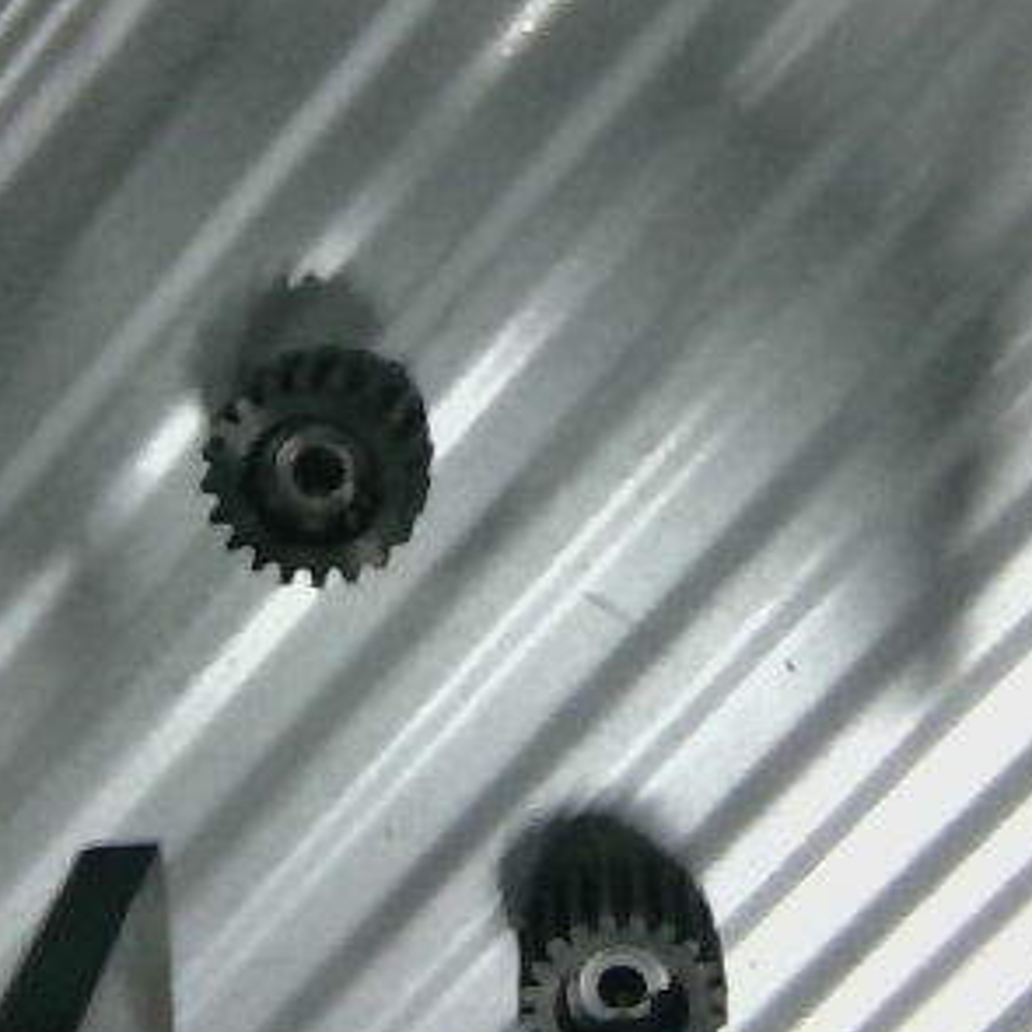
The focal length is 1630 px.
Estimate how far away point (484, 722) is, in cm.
16.9
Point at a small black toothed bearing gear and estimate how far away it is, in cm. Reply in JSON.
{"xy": [320, 453], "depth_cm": 15.3}
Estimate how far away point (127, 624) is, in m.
0.166
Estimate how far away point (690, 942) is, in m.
0.161
